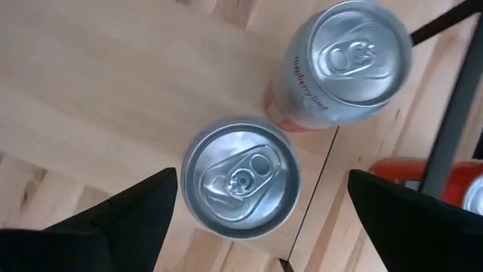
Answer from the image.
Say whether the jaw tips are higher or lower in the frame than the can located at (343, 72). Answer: The jaw tips are lower in the frame.
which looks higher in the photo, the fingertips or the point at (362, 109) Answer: In the photo, the point at (362, 109) appears higher than the fingertips.
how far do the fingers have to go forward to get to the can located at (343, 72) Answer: About 0.029m along the axis.
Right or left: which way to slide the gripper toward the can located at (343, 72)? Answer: Right, that's it.
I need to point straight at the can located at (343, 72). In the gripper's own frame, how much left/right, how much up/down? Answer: Go 0.038m to the right and 0.042m up.
